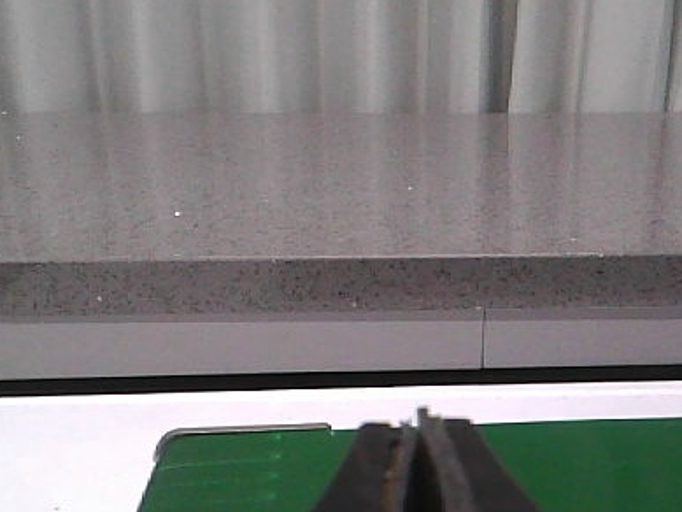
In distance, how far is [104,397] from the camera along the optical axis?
60.3 cm

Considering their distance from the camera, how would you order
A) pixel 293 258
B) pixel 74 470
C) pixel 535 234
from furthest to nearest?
pixel 535 234 → pixel 293 258 → pixel 74 470

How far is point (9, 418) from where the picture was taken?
580 mm

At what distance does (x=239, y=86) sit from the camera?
1084mm

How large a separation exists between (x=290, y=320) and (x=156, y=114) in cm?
59.6

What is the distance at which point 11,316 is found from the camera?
0.595 m

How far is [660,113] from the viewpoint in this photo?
108.4cm

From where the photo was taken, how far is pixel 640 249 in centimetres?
57.1

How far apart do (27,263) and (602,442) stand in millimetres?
386

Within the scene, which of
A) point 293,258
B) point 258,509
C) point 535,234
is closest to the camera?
point 258,509

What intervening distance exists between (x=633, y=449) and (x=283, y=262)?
27.2cm

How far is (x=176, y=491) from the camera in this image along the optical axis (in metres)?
0.366

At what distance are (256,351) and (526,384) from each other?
0.624ft

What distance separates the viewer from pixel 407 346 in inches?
23.43

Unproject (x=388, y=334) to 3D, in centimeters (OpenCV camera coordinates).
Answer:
(3.3, 5.4, 59.2)

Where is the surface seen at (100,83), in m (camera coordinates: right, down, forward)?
(-0.291, -0.210, 1.088)

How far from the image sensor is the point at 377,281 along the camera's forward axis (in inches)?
22.71

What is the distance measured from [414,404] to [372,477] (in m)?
0.481

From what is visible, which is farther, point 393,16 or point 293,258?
point 393,16

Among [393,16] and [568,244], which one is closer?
[568,244]

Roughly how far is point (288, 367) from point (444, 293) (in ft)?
0.399

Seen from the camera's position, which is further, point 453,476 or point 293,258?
point 293,258

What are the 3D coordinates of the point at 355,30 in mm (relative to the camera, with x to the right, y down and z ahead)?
(18, -274, 1057)
